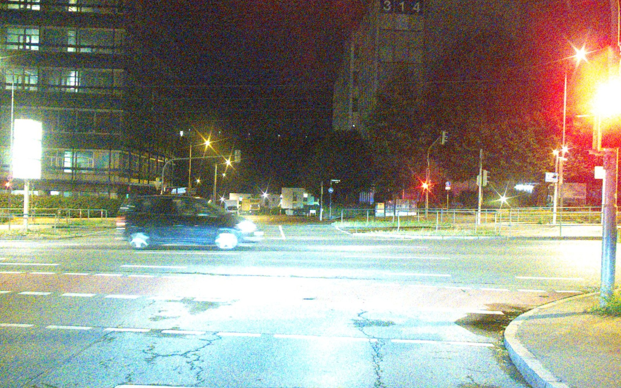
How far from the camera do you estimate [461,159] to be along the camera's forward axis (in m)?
54.4

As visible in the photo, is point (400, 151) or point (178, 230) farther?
point (400, 151)

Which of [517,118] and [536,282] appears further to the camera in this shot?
[517,118]

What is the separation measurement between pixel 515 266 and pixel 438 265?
1925 millimetres

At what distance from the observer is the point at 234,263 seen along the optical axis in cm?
1455

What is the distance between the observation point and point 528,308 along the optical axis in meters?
9.30

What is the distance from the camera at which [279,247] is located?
19.9 meters

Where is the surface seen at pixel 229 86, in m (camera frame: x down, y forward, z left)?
(-4.82, 27.95, 3.80)

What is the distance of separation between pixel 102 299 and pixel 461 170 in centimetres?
5671

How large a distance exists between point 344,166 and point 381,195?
595cm

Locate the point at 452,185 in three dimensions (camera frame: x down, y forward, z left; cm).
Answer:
(-81, 6231, -1497)

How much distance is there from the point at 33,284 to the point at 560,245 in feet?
54.1

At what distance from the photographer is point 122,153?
59316mm

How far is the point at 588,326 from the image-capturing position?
24.5 ft

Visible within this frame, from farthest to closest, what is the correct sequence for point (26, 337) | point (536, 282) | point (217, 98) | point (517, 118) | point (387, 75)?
point (387, 75), point (517, 118), point (217, 98), point (536, 282), point (26, 337)

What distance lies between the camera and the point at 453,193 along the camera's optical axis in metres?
62.2

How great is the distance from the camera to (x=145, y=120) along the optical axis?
67599 mm

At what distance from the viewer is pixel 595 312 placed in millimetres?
8632

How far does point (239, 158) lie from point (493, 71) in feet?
80.0

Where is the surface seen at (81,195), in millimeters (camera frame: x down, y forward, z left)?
(98, 60538, 23310)

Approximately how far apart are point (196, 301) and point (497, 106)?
48.5m

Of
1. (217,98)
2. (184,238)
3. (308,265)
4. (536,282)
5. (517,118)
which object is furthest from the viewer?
(517,118)
